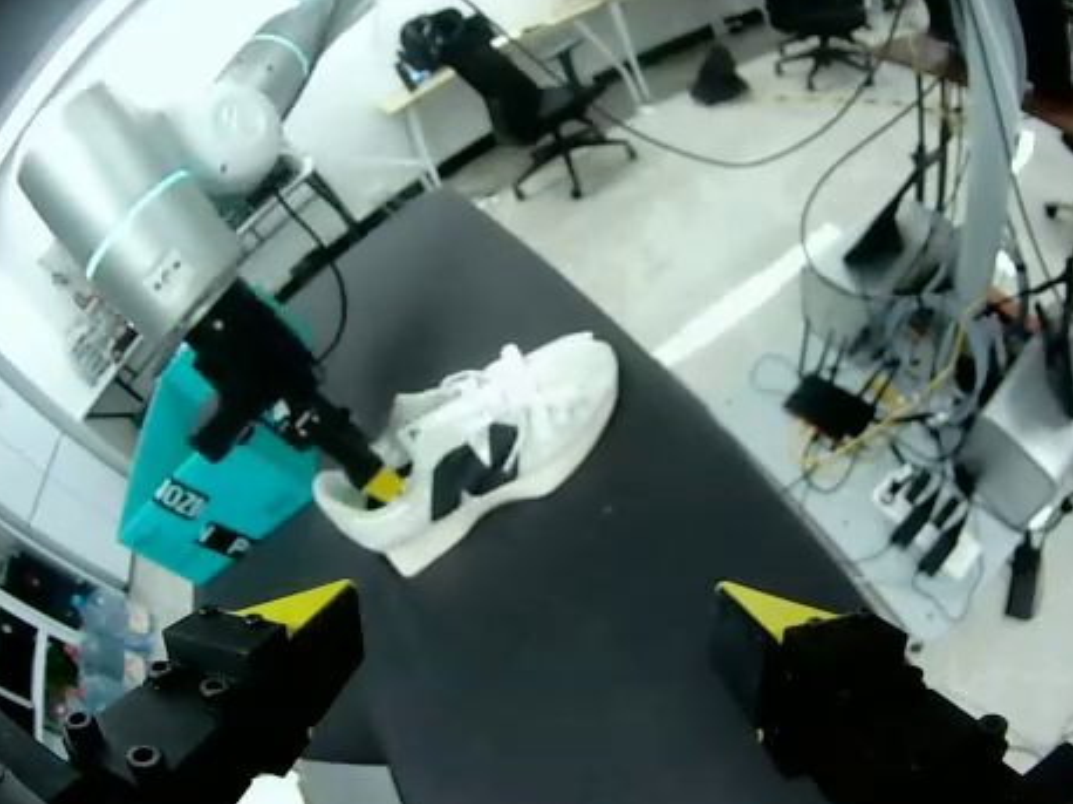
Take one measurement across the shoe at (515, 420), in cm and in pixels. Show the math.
Physical span ≈ 27.6 cm
Endpoints: (339, 526), (616, 360)
Span in pixels = √((616 - 339)² + (526 - 360)²) = 323 px
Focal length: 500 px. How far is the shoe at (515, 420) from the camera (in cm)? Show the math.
Depth = focal length · physical span / span in pixels = 500 · 27.6 / 323 = 42.7 cm
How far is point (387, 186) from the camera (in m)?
3.026
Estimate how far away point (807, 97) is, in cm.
203.9
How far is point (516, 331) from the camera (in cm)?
58.3
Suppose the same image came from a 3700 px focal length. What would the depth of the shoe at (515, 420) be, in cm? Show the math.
Depth = focal length · physical span / span in pixels = 3700 · 27.6 / 323 = 316.2 cm
